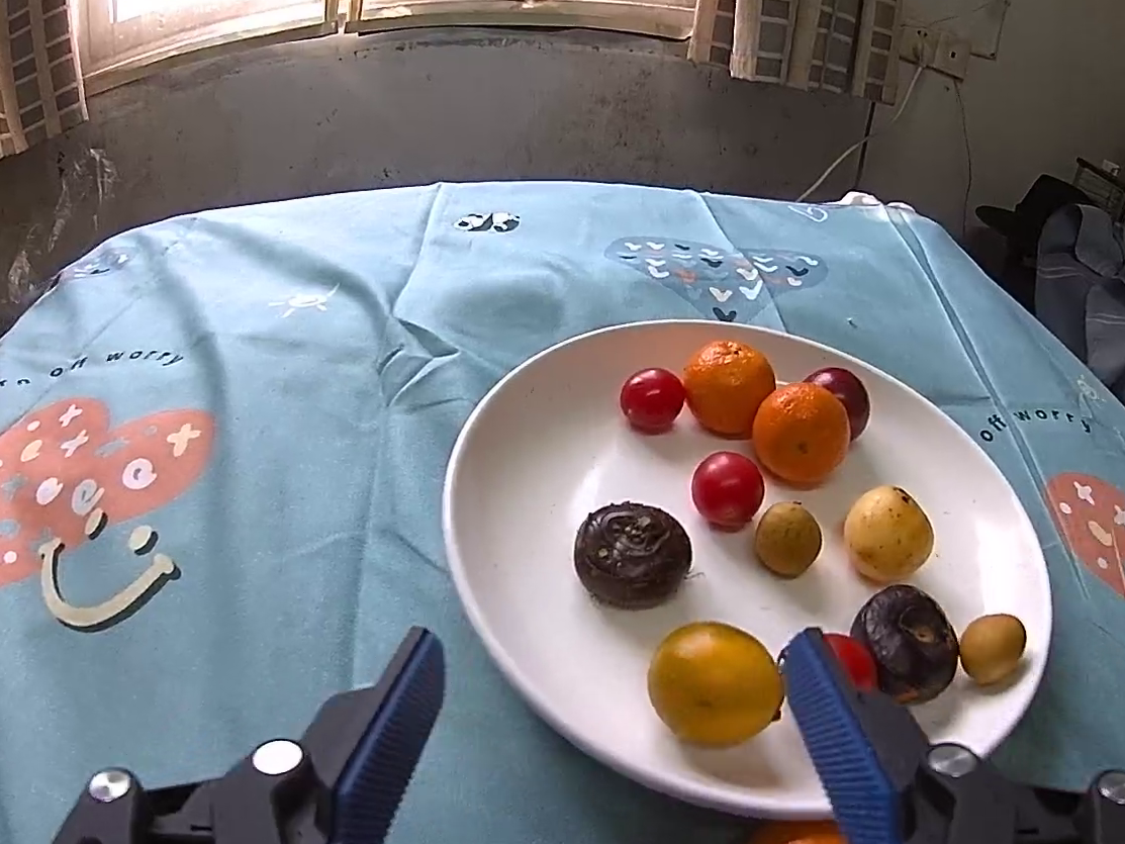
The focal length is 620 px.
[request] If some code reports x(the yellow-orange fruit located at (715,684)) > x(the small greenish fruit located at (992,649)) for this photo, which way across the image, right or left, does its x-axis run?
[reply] Left
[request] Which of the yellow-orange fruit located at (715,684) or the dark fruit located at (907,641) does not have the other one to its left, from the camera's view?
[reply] The yellow-orange fruit
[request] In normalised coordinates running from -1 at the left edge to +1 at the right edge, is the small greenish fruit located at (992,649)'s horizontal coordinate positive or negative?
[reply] Positive
